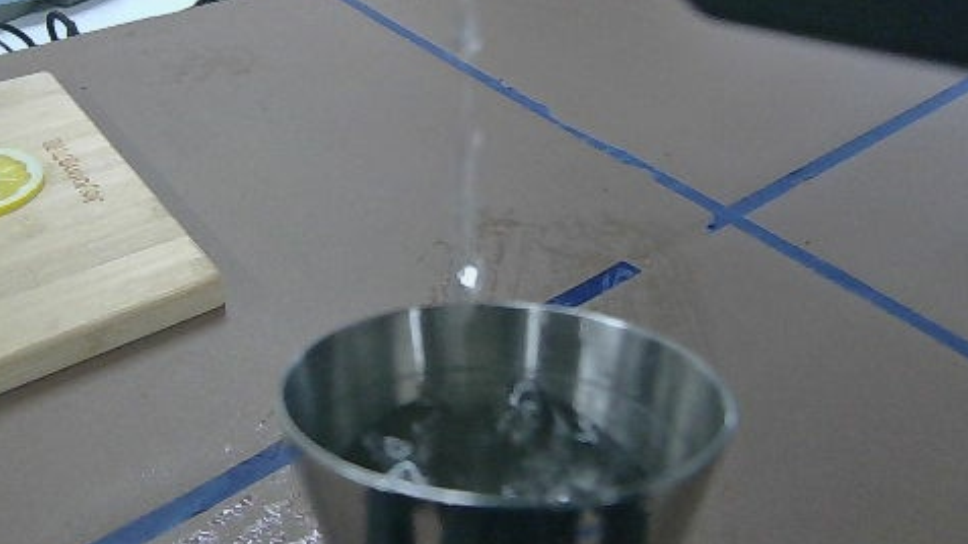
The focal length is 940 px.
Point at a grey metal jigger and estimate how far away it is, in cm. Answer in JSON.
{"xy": [506, 461], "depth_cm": 12.4}
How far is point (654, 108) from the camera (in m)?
0.572
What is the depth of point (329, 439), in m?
0.116
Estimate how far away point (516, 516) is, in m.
0.083
